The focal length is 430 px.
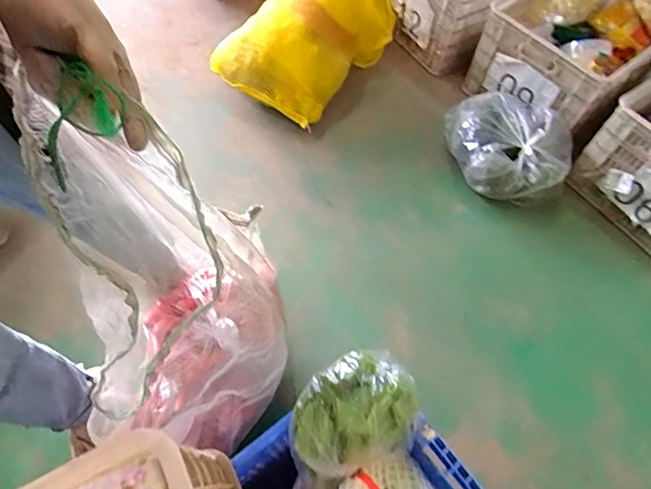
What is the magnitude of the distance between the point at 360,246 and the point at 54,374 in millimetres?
713

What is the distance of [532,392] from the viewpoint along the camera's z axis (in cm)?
94.1

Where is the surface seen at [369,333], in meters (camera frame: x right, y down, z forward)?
(0.107, 0.218, 1.043)

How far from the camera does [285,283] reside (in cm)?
107.7

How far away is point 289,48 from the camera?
3.920 ft

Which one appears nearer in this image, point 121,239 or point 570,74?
point 121,239

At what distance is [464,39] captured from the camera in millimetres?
1285

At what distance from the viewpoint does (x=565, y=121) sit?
1.171 meters

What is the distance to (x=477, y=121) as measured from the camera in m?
1.154

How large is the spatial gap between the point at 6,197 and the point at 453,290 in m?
0.910

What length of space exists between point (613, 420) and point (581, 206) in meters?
0.560

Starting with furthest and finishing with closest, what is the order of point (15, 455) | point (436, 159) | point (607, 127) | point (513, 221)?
point (436, 159), point (513, 221), point (607, 127), point (15, 455)

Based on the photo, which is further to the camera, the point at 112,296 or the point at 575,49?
the point at 575,49

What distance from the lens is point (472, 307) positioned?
104.8 cm

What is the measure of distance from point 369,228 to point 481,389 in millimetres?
463

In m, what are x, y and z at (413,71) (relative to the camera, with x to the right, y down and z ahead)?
(0.304, -0.600, 1.483)

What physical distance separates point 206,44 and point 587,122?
117.8 centimetres

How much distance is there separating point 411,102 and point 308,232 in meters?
0.627

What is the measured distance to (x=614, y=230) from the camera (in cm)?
114.4

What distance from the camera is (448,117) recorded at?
1.296m

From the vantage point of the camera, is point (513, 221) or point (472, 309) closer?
point (472, 309)

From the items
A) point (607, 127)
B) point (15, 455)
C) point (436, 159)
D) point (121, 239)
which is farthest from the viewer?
point (436, 159)

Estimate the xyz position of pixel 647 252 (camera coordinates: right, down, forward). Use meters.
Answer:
(0.834, 0.021, 1.111)
